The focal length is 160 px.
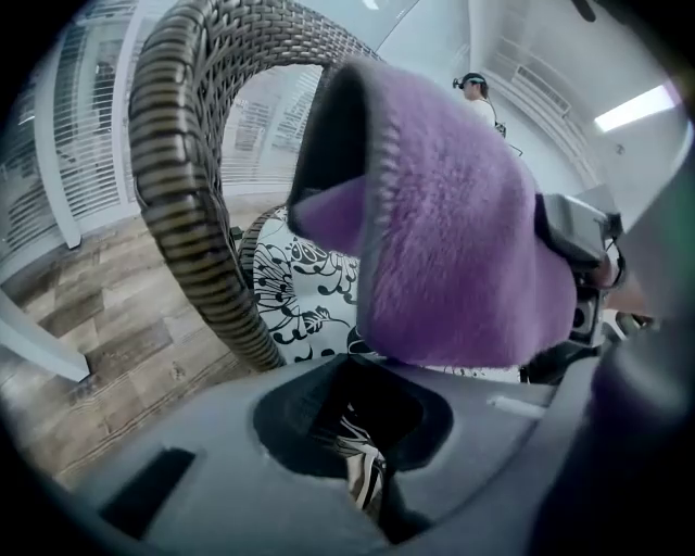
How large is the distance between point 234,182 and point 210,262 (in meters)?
1.087

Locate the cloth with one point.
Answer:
[457, 239]

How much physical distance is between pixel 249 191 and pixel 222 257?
1.093 metres

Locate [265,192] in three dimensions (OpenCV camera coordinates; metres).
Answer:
(-0.544, -0.539, 0.934)

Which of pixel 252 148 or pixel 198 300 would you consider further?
pixel 252 148

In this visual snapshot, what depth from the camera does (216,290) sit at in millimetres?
39

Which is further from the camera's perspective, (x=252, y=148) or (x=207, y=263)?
(x=252, y=148)

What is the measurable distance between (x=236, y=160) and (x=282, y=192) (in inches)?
15.36

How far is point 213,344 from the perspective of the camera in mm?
347

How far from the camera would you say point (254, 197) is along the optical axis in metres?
0.860

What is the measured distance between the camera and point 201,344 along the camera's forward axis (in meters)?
0.327

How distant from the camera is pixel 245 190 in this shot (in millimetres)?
812

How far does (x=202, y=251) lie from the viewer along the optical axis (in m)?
0.034

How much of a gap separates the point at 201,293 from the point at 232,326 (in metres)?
0.014

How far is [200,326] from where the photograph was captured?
359 mm

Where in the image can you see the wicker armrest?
(190, 197)

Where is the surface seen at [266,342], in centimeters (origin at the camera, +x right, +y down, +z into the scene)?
(-3.3, 2.7, 5.9)

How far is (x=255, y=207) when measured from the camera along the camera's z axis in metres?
0.806
